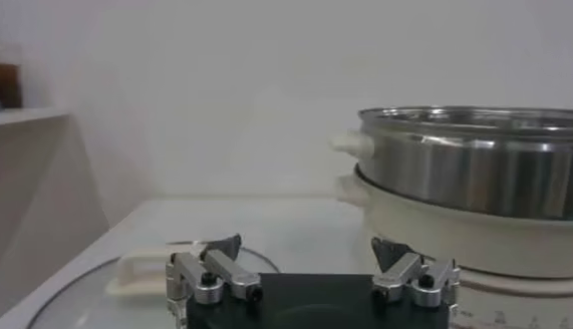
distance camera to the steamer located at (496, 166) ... 26 cm
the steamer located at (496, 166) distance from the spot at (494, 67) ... 54 cm
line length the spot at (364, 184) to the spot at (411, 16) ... 47 cm
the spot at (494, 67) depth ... 68 cm
